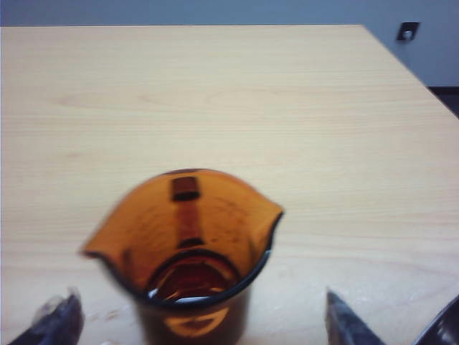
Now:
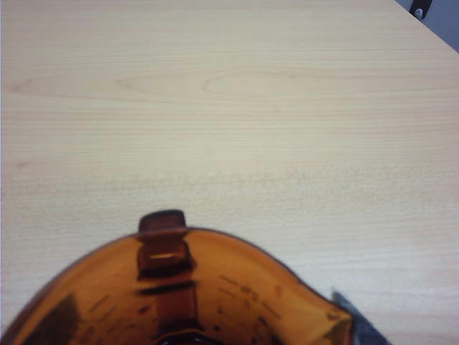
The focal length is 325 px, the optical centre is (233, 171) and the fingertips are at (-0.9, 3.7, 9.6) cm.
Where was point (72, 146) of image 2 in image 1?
[107, 143]
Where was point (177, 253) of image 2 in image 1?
[191, 188]
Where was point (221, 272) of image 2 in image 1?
[216, 195]
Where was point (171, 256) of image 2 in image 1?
[188, 191]
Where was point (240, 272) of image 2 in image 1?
[226, 192]
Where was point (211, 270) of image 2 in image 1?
[210, 194]
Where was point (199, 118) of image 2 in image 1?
[202, 123]
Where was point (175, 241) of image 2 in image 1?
[192, 179]
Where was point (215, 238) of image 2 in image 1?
[212, 174]
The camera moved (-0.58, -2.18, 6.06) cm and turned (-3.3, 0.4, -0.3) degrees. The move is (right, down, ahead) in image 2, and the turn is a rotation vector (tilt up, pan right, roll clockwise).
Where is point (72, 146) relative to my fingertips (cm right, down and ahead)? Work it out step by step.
In image 1: (107, 143)
Lens distortion: small
Corrected for the turn = (107, 143) rotated by (3.3, -0.4, 0.3) degrees = (104, 123)
Parallax in x = 104 - 72 = 32 px
Pixels from centre = 104 - 233 = -129 px
Depth = (focal length × move right - pixels from centre × move ahead) / parallax = (325 × (-0.58) - (-129) × 6.06) / 32 = (-188.5 - (-781.74)) / 32 = 593.24 / 32 = 18.5 cm
Right of the camera = (x - centre x) × depth / focal length = (72 - 233) × 18.5 / 325 = -9.2 cm
Down from the camera = (y - centre y) × depth / focal length = (146 - 171) × 18.5 / 325 = -1.4 cm
From the fingertips = (right, down, depth) - fingertips = (-9.2, -1.4, 18.5) - (-0.9, 3.7, 9.6) = (-8.3, -5.1, 8.9) cm
Between the fingers? no
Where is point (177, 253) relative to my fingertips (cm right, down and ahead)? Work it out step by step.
In image 1: (191, 188)
Lens distortion: small
Corrected for the turn = (191, 188) rotated by (3.3, -0.4, 0.3) degrees = (189, 169)
Parallax in y = 169 - 253 = -84 px
Pixels from centre = 169 - 171 = -2 px
Depth = (focal length × move down - pixels from centre × move ahead) / parallax = (325 × (-2.18) - (-2) × 6.06) / (-84) = (-708.5 - (-12.12)) / (-84) = -696.38 / (-84) = 8.3 cm
Right of the camera = (x - centre x) × depth / focal length = (177 - 233) × 8.3 / 325 = -1.4 cm
Down from the camera = (y - centre y) × depth / focal length = (253 - 171) × 8.3 / 325 = 2.1 cm
From the fingertips = (right, down, depth) - fingertips = (-1.4, 2.1, 8.3) - (-0.9, 3.7, 9.6) = (-0.5, -1.6, -1.3) cm
Between the fingers? no
